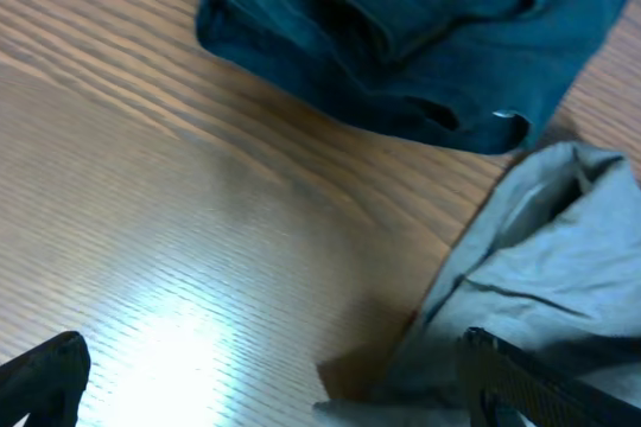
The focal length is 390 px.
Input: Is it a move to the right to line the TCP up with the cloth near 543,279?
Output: yes
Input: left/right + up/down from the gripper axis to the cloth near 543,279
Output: It's 18 centimetres right and 8 centimetres down in the gripper's frame.
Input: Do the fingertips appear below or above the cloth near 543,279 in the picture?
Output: The fingertips appear below the cloth near 543,279 in the picture.
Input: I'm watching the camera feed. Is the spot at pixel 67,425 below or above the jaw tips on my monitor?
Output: The spot at pixel 67,425 appears below the jaw tips in the frame.
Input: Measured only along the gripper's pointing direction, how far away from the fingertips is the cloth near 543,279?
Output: 14 centimetres more.
